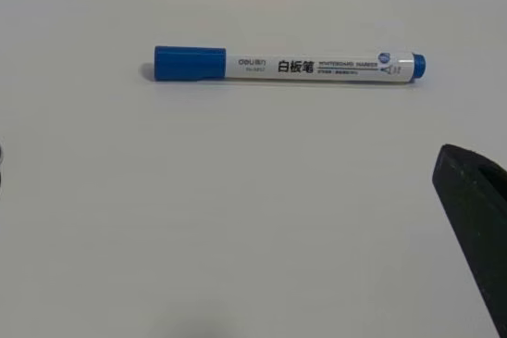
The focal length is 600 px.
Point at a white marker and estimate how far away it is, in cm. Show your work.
Location: (186, 64)
Endpoints: (154, 63), (425, 66)
Span in pixels = √((425 - 154)² + (66 - 63)²) = 271 px
Real span ≈ 14.4 cm
Distance from the camera = focal length × real span / span in pixels = 600 × 14.4 / 271 = 31.9 cm
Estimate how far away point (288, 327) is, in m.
0.207
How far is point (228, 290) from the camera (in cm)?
21.8
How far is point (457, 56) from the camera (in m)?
0.346
